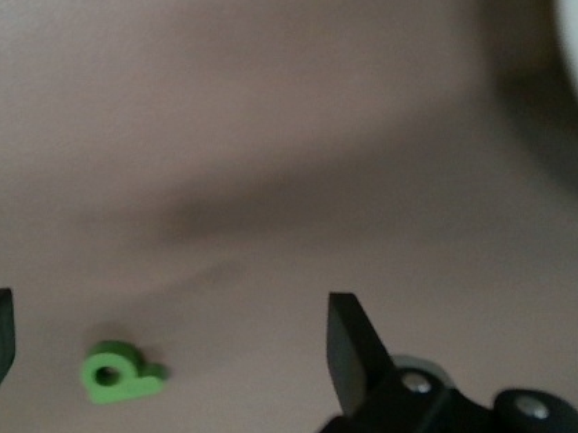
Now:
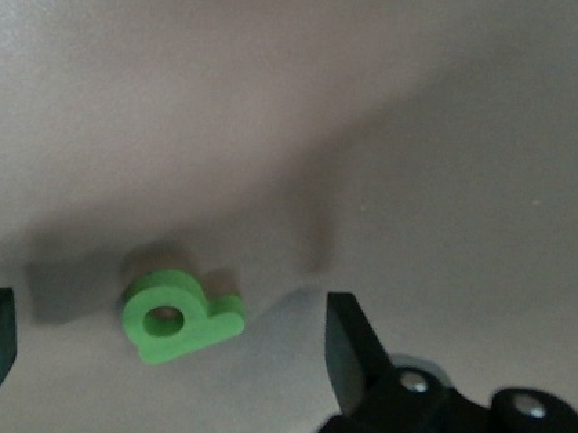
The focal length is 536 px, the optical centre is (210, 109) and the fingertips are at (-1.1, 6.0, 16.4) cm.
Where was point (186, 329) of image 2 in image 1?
[122, 383]
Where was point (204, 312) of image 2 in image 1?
[136, 374]
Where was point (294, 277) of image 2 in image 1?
[197, 358]
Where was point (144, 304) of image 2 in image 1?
[96, 363]
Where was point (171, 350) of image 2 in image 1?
[111, 396]
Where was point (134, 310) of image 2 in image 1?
[88, 366]
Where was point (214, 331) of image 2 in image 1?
[141, 388]
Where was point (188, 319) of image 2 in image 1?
[125, 377]
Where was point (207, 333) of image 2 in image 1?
[136, 388]
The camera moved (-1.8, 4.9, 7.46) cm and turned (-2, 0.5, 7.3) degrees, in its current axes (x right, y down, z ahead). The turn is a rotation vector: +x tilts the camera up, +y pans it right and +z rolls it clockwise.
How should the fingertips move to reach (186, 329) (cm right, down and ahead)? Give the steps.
In image 1: (122, 383)
Lens distortion: too large to triangulate
Depth by eye ≈ 15.1 cm
Right of the camera = (x - centre x) × depth / focal length = (186 - 210) × 15.1 / 536 = -0.7 cm
Down from the camera = (y - centre y) × depth / focal length = (329 - 109) × 15.1 / 536 = 6.2 cm
From the fingertips = (right, down, depth) - fingertips = (-0.7, 6.2, 15.1) - (-1.1, 6.0, 16.4) = (0.4, 0.2, -1.3) cm
Between the fingers? yes
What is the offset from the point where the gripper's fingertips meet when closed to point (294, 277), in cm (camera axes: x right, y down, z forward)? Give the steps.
In image 1: (197, 358)
Lens distortion: small
Corrected for the turn = (197, 358) rotated by (2, -0.5, -7.3) degrees = (223, 336)
Shift in x = 223 - 294 = -71 px
Pixels from centre = 223 - 210 = 13 px
Depth = (focal length × move right - pixels from centre × move ahead) / shift = (536 × (-1.8) - 13 × 7.46) / (-71) = (-964.8 - 96.98) / (-71) = -1061.78 / (-71) = 15.0 cm
Right of the camera = (x - centre x) × depth / focal length = (294 - 210) × 15.0 / 536 = 2.4 cm
Down from the camera = (y - centre y) × depth / focal length = (277 - 109) × 15.0 / 536 = 4.7 cm
From the fingertips = (right, down, depth) - fingertips = (2.4, 4.7, 15.0) - (-1.1, 6.0, 16.4) = (3.5, -1.3, -1.4) cm
Between the fingers? maybe
